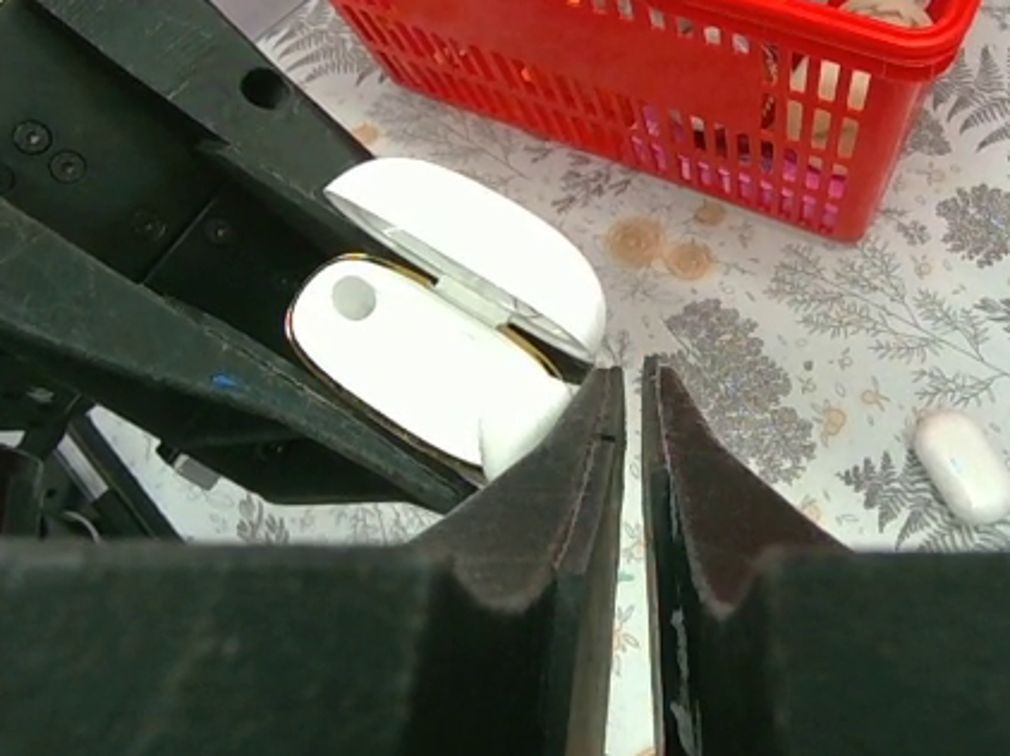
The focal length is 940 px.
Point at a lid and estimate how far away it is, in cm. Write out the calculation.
Position in the image: (503, 261)
Edges: (348, 172), (604, 326)
Span in pixels = sqrt((604 - 348)^2 + (326 - 172)^2) = 299 px
Actual span: about 4.9 cm
Distance = focal length * actual span / span in pixels = 940 * 4.9 / 299 = 15.4 cm
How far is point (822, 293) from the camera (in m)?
0.609
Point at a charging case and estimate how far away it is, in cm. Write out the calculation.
Position in the image: (465, 333)
Edges: (382, 417), (503, 199)
Span in pixels = sqrt((503 - 382)^2 + (417 - 199)^2) = 249 px
Actual span: about 4.1 cm
Distance = focal length * actual span / span in pixels = 940 * 4.1 / 249 = 15.5 cm
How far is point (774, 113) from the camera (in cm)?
51.3
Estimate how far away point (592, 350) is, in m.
0.146
